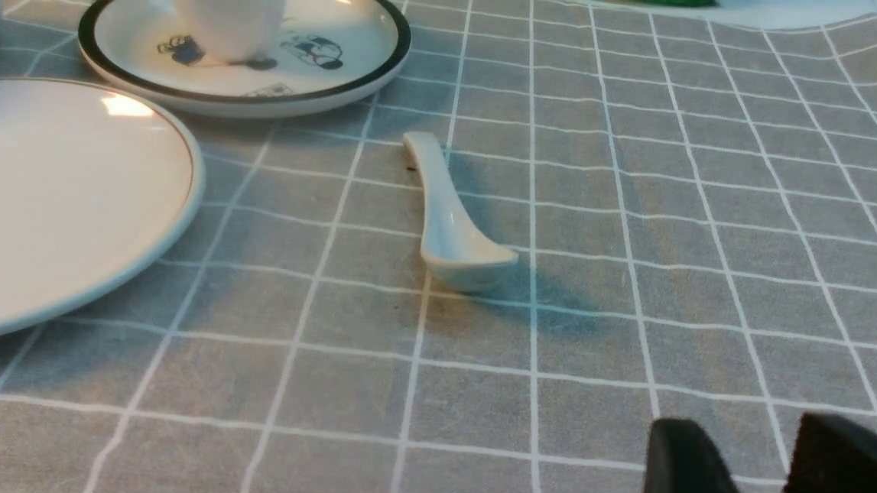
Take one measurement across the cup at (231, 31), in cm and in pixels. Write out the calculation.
Physical size ~ 5.0 cm
Endpoints: (189, 31), (277, 31)
Apparent size = 277 - 189 = 88 px
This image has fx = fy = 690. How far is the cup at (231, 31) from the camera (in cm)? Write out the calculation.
Depth = focal length * physical size / apparent size = 690 * 5.0 / 88 = 39.2 cm
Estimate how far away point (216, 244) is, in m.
0.32
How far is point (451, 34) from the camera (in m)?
0.51
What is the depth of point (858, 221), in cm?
39.6
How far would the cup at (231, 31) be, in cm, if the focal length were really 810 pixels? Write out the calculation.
Depth = focal length * physical size / apparent size = 810 * 5.0 / 88 = 46.0 cm
